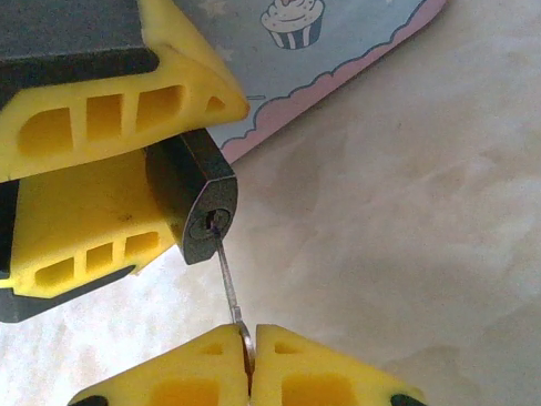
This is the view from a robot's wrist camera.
- Which one is less deep in the scene, the small dark padlock @ <203, 198> or pixel <376, 130>?
- The small dark padlock @ <203, 198>.
- Please determine how far apart the small dark padlock @ <203, 198> and the light-blue cartoon tin @ <330, 14> are.
- Approx. 6 centimeters.
- Based on this photo, what's the distance between pixel <104, 214> and pixel <353, 97>?
- Approx. 8 centimeters.
- Which is closer to where the photo was taken from, pixel <353, 97> or the pale marbled table @ <441, 225>?
- The pale marbled table @ <441, 225>.
